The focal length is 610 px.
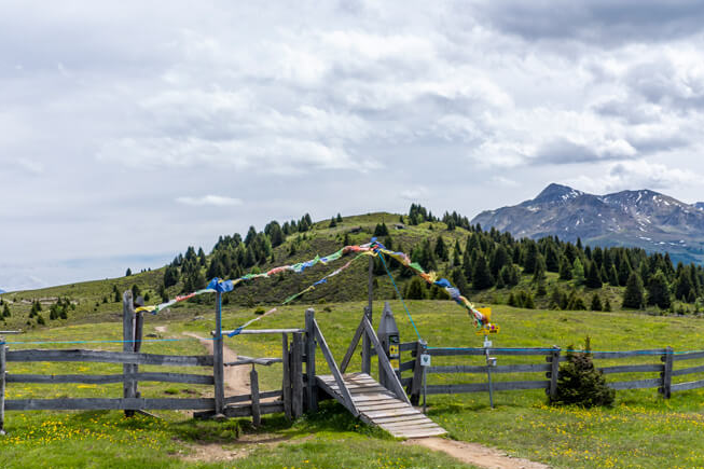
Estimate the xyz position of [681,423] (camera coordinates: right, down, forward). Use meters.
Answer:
(10.35, 6.00, 19.74)

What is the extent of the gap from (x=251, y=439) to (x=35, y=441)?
5.79 m

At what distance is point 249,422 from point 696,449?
1272 centimetres

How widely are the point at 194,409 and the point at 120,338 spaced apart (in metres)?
27.4

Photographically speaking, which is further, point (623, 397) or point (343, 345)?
point (343, 345)

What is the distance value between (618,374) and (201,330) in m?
34.6

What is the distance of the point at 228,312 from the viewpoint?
222 ft

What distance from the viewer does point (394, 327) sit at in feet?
72.1

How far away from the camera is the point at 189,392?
25418mm

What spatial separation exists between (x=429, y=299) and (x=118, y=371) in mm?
52568

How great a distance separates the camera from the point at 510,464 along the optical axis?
15.3 meters

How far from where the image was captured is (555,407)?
900 inches

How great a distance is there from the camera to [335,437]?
677 inches

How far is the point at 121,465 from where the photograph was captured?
1332 centimetres

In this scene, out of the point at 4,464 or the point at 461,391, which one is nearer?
the point at 4,464

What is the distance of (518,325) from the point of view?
46.9 m

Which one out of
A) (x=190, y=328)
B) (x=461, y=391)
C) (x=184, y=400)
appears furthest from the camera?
(x=190, y=328)

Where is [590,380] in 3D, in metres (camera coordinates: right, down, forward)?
(8.84, 5.49, 23.20)

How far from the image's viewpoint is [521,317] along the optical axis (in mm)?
51973

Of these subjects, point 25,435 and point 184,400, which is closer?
point 25,435

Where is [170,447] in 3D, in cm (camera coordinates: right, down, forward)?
(-471, 556, 1532)

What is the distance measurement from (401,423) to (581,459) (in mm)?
5212

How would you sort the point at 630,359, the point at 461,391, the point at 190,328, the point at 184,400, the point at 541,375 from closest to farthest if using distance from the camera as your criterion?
1. the point at 184,400
2. the point at 461,391
3. the point at 541,375
4. the point at 630,359
5. the point at 190,328
